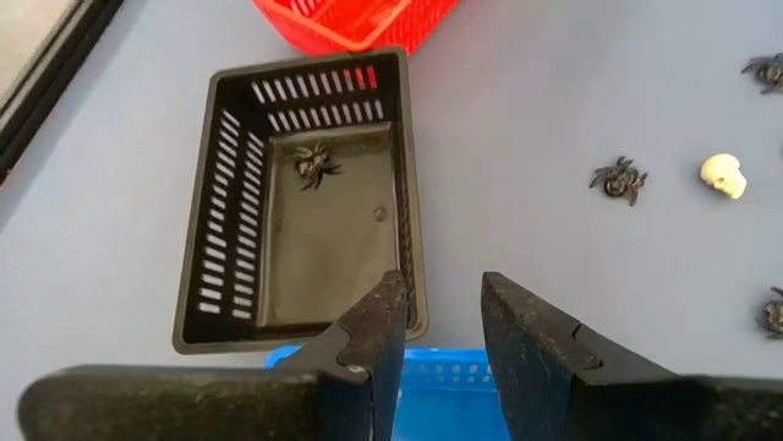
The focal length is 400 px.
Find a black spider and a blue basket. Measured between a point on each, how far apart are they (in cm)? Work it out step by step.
Black spider: at (624, 181), depth ≈ 22.6 cm
Blue basket: at (447, 403), depth ≈ 20.0 cm
Offset in the image plane ≈ 15.6 cm
Depth offset = 22.6 - 20.0 = 2.6 cm
Straight-line distance = √(offset in the image plane² + depth offset²) = √(15.6² + 2.6²) = 15.8 cm
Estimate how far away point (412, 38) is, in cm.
26.2
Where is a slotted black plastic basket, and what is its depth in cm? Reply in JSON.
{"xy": [275, 102], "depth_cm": 24.1}
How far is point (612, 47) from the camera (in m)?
0.262
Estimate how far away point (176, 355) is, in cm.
22.7
